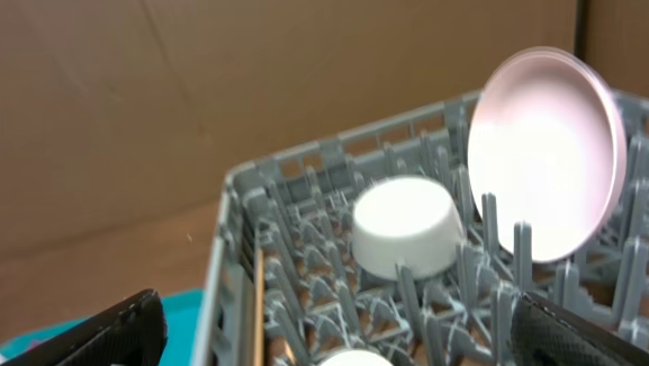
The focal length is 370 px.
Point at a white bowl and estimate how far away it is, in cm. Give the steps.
Location: (408, 230)
Edge pixels: (353, 227), (462, 227)
Span in the image = 462 − 353 = 109 px
Physical span ≈ 10.2 cm
Distance from the camera = focal length × physical span ÷ span in the image = 370 × 10.2 ÷ 109 = 34.6 cm
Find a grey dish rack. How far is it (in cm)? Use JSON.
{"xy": [431, 322], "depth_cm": 24.7}
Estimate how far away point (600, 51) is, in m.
0.595
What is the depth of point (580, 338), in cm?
6.9
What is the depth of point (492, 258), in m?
0.370
